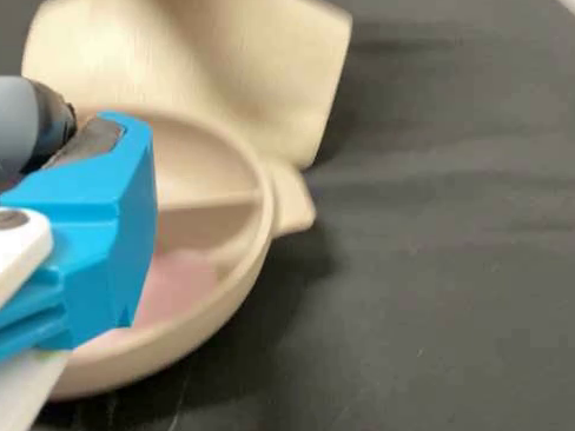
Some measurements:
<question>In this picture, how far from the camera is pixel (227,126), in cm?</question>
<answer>Estimated at 31.5cm.</answer>
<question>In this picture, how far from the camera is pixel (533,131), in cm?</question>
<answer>Estimated at 35.3cm.</answer>
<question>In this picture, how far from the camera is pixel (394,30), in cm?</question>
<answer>Estimated at 48.5cm.</answer>
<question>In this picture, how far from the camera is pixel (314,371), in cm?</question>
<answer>Estimated at 21.8cm.</answer>
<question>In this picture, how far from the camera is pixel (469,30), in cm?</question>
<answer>Estimated at 48.4cm.</answer>
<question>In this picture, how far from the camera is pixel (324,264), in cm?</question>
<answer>Estimated at 26.4cm.</answer>
